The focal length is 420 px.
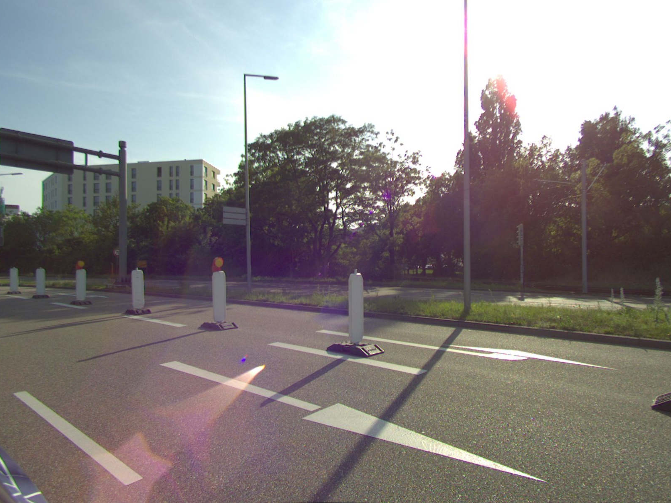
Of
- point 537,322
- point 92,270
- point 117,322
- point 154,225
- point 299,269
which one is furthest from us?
point 154,225

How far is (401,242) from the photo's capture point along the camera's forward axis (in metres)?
29.5

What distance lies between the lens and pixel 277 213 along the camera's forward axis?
30923 millimetres

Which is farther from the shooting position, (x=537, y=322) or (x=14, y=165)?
(x=14, y=165)

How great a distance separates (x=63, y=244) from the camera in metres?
55.4

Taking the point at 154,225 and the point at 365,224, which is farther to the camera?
the point at 154,225

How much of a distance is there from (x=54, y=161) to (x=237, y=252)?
70.6 feet

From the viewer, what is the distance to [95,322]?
10.3 metres

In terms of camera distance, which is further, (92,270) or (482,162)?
(482,162)

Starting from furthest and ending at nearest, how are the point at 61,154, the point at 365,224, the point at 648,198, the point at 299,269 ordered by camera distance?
1. the point at 299,269
2. the point at 365,224
3. the point at 648,198
4. the point at 61,154

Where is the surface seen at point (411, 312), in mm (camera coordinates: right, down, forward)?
(1744, 1372, 9670)

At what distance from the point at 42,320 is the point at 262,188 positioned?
18.0m

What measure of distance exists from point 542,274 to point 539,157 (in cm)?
1559

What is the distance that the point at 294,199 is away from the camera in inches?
1151

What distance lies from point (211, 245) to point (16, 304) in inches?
1033

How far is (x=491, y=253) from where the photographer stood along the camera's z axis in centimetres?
3665

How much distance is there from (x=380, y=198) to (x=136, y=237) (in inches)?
1205

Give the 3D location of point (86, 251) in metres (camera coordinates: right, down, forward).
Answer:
(-31.92, 0.04, 53.15)

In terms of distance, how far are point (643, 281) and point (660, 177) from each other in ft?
21.0

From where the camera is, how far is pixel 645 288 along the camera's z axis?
78.9 feet

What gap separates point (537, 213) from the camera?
3555 cm

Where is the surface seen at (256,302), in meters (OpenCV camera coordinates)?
(-2.50, 1.55, 13.18)

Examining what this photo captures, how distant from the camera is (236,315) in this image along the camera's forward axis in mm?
10974
